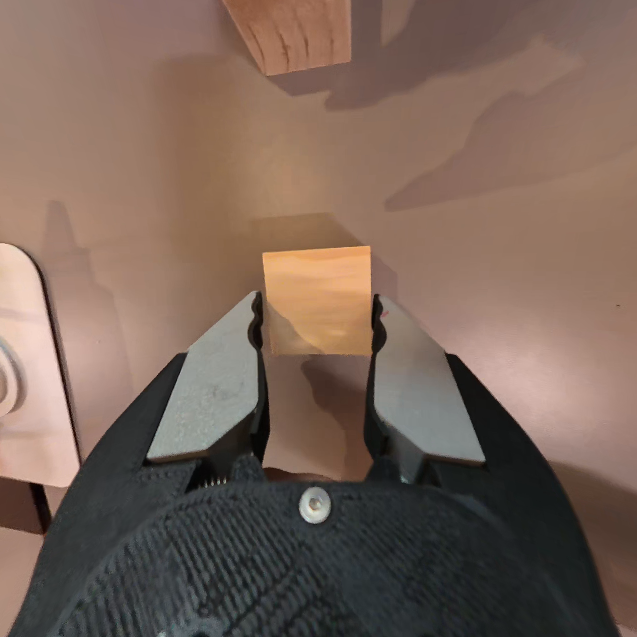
Input: what's the real distance the spot at pixel column 464, row 92 to the spot at pixel column 308, row 95
Reply in plain English.
Output: Estimated: 8.5 centimeters.
Input: The spot at pixel column 616, row 528 nearer to the lens than the spot at pixel column 464, row 92?
Output: No.
Input: Can you tell me whether the spot at pixel column 573, row 369 or the spot at pixel column 65, row 480 is closer to the camera? Reply in plain English.
Output: The spot at pixel column 573, row 369 is closest.
Input: In terms of distance from the camera, by what margin does the spot at pixel column 17, row 572 exceed the spot at pixel column 308, row 95? Reply in plain English.
Output: Roughly 15.4 centimeters farther from the camera.
